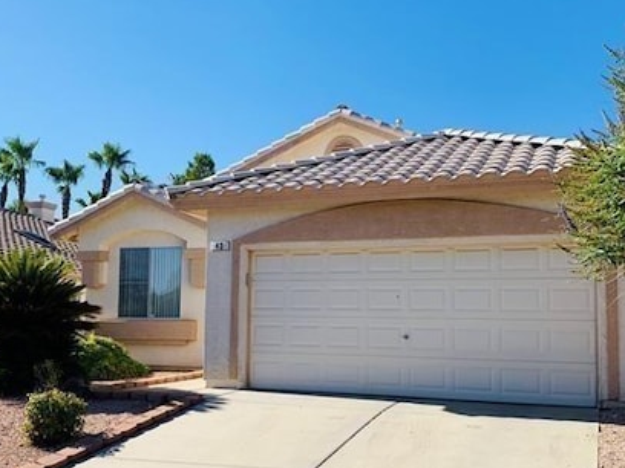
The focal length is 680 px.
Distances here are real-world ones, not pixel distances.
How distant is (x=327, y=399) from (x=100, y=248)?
322 inches

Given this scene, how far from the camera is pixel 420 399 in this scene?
413 inches

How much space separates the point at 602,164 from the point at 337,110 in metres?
16.2

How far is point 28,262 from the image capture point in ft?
38.2

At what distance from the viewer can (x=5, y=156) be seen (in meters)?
44.4

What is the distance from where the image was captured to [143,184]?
52.9 ft

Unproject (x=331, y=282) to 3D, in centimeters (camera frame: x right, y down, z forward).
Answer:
(33, 83, 1164)

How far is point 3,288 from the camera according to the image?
11284 millimetres

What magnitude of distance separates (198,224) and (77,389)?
543cm

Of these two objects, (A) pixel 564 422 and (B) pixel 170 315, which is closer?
(A) pixel 564 422

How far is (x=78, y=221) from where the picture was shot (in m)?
16.5

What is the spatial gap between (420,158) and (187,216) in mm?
5896

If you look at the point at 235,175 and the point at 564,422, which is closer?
the point at 564,422

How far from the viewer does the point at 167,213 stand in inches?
621

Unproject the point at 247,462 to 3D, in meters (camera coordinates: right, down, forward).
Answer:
(-0.71, 2.49, 7.33)

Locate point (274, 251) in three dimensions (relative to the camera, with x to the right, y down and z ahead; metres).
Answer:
(-0.67, 0.32, 12.11)

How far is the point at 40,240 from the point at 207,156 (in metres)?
18.2

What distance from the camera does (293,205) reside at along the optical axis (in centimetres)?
1194

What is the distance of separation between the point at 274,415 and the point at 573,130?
5.44 metres

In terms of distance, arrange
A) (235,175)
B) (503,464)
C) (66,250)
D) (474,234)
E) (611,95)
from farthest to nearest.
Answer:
(66,250), (235,175), (474,234), (503,464), (611,95)

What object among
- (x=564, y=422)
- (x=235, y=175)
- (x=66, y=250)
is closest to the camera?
(x=564, y=422)

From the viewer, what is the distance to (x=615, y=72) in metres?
5.71

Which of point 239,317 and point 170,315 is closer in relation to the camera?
point 239,317
